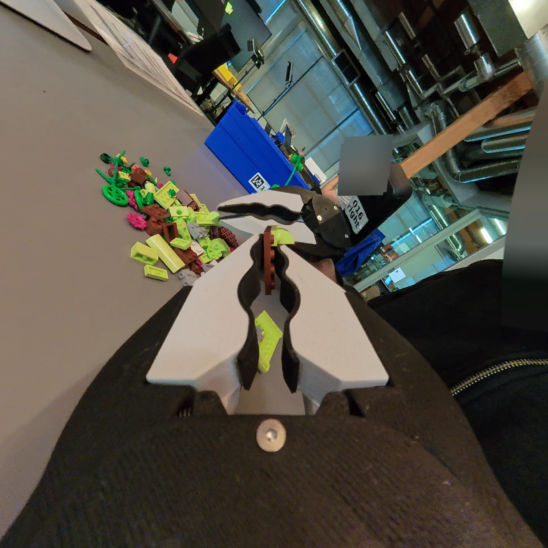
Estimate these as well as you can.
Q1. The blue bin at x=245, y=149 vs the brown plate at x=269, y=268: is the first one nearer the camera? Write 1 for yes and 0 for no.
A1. 0

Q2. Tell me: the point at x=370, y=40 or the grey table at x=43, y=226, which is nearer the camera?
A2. The grey table at x=43, y=226 is closest.

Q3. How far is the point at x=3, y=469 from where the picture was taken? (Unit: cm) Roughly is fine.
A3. 8 centimeters or so.

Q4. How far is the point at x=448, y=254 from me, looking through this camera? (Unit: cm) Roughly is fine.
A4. Maybe 433 centimeters.

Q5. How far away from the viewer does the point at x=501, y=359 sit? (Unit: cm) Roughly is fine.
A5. Roughly 21 centimeters.

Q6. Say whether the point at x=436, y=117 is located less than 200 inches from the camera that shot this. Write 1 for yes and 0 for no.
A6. 1

